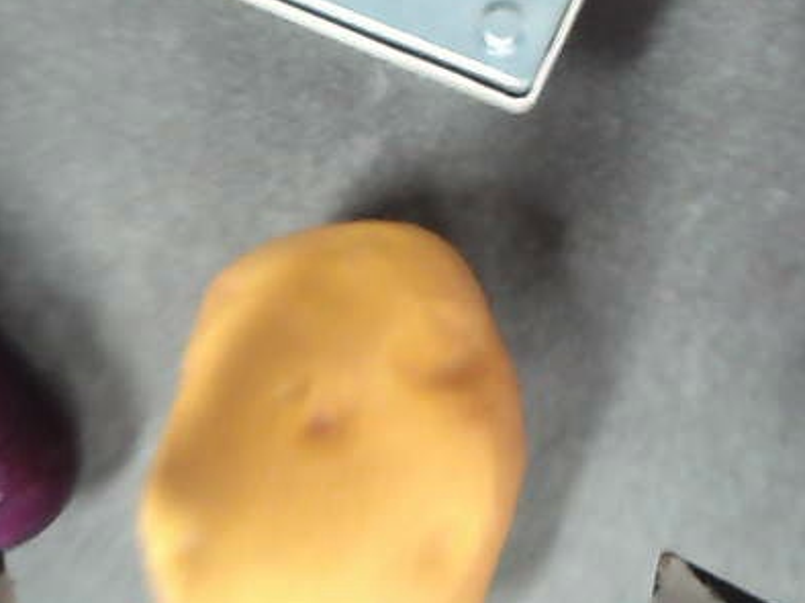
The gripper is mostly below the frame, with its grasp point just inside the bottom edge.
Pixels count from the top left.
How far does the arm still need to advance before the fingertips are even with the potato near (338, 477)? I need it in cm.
1.0cm
